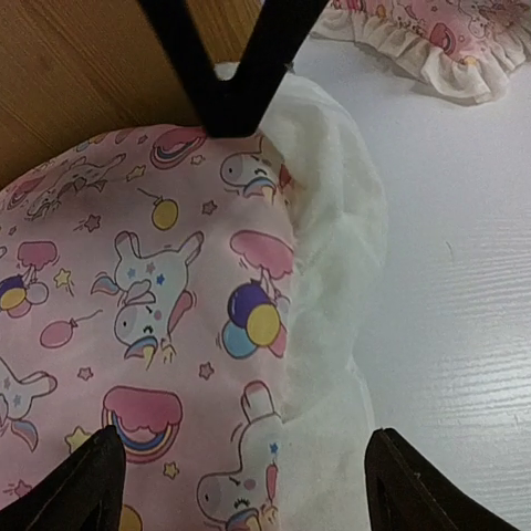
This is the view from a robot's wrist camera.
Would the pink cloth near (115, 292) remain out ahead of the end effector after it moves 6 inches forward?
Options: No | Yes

No

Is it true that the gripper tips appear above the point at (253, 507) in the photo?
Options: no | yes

yes

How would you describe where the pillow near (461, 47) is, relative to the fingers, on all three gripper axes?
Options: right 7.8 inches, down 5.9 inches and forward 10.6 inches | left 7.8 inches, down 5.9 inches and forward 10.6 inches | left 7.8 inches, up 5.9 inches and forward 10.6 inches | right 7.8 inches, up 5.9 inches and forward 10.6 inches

right 7.8 inches, up 5.9 inches and forward 10.6 inches

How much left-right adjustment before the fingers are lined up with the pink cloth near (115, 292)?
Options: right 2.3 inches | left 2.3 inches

left 2.3 inches

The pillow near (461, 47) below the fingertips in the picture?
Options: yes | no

no

